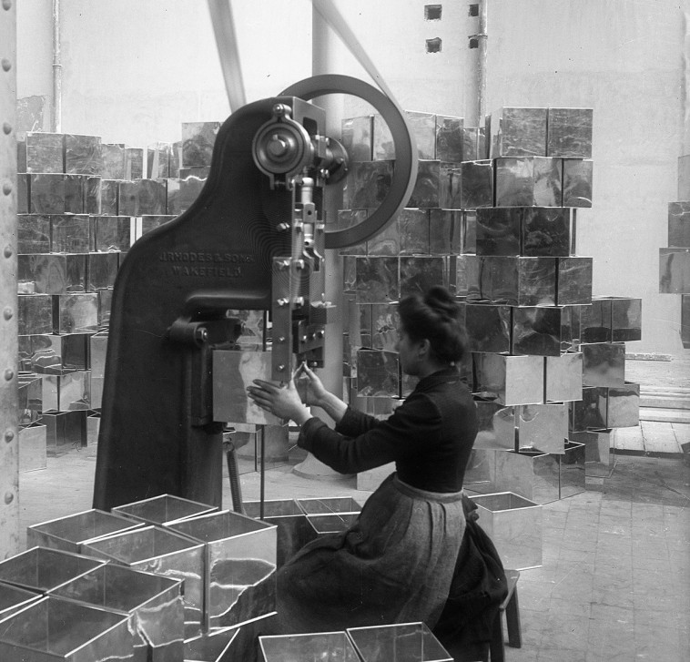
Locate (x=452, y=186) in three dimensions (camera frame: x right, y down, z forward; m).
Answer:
(0.57, -0.77, 4.85)

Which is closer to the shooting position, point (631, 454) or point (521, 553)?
point (521, 553)

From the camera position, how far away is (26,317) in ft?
17.1

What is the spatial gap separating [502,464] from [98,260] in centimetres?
267

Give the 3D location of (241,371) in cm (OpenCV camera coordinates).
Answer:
(-27, 10, 235)

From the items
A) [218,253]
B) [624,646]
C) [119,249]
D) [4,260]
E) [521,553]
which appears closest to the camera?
[4,260]

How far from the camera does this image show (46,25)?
7176 millimetres

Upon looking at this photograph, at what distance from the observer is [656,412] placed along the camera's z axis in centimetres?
654

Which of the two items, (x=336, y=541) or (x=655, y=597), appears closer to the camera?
(x=336, y=541)

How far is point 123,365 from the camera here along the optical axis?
98.0 inches

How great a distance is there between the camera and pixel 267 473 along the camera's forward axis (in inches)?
203

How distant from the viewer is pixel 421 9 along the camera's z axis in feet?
22.7

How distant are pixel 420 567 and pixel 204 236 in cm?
106

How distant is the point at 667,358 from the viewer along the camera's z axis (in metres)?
6.51

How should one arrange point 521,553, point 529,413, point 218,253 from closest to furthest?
1. point 218,253
2. point 521,553
3. point 529,413

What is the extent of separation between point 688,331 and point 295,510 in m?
3.45

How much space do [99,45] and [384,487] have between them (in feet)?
18.9

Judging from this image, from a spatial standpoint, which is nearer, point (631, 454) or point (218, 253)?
point (218, 253)

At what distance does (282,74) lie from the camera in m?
7.01

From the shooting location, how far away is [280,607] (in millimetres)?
2502

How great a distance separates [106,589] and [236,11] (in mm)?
6140

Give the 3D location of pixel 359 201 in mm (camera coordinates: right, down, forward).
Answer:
(73, -672, 4746)

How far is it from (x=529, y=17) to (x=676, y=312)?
2400 mm
